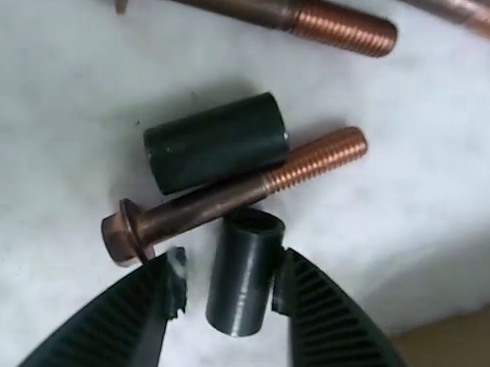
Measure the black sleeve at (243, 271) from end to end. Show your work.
Actual size ≈ 3.6 cm
Opposite edges: (225, 334), (261, 210)
Size in pixels = √((261 - 225)² + (334 - 210)²) = 129 px
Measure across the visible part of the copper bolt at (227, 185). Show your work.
Actual size ≈ 7.2 cm
Opposite edges: (105, 243), (352, 127)
Size in pixels = √((352 - 105)² + (243 - 127)²) = 273 px
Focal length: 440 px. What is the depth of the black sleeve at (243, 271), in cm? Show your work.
Distance from the camera = focal length · actual size / size in pixels = 440 · 3.6 / 129 = 12.3 cm
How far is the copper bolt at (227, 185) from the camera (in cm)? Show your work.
Distance from the camera = focal length · actual size / size in pixels = 440 · 7.2 / 273 = 11.6 cm
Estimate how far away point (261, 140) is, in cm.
10.4
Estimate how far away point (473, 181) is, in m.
0.127
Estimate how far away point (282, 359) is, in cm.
14.3
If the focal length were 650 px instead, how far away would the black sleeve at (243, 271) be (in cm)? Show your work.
Distance from the camera = focal length · actual size / size in pixels = 650 · 3.6 / 129 = 18.1 cm
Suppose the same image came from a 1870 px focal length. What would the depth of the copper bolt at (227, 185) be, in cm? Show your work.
Distance from the camera = focal length · actual size / size in pixels = 1870 · 7.2 / 273 = 49.3 cm
